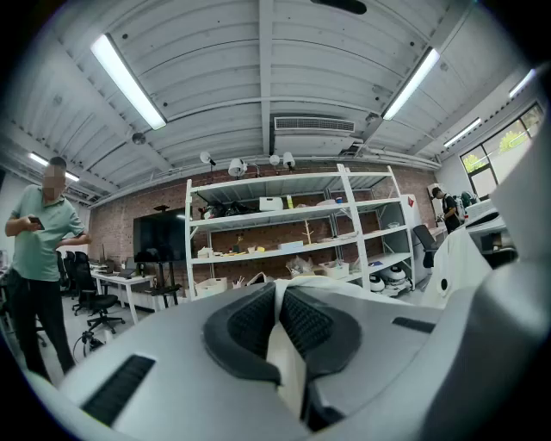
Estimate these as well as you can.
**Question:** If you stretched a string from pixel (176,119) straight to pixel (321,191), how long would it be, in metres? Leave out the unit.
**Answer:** 2.44

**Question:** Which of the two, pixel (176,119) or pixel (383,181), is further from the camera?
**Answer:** pixel (383,181)

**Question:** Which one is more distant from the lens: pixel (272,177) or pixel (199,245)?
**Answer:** pixel (199,245)

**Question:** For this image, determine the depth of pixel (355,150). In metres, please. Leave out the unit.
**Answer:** 2.09

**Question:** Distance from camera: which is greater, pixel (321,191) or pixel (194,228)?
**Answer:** pixel (321,191)

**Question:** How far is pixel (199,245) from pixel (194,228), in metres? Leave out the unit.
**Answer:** 0.51

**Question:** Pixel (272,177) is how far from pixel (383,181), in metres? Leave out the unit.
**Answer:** 2.56

